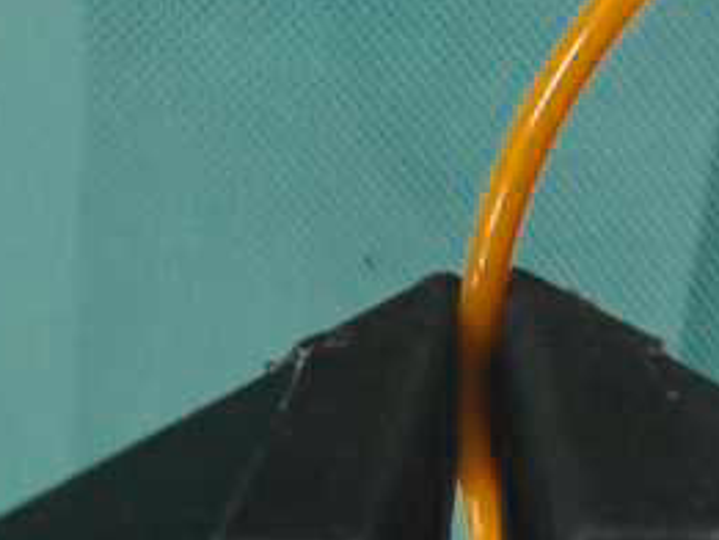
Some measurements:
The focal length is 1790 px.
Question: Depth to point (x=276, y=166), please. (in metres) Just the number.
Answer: 0.24

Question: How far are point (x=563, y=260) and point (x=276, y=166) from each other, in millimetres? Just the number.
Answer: 40

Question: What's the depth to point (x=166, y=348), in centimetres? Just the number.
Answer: 25

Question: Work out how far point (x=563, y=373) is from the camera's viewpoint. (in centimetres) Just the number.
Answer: 12

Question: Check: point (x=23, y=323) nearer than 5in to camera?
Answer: Nope

